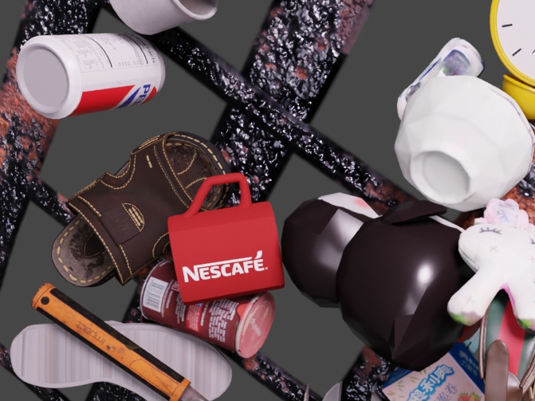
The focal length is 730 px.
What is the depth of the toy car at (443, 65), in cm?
62.5
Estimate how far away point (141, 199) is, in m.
0.724
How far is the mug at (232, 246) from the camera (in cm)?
69.8
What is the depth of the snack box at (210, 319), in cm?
76.2
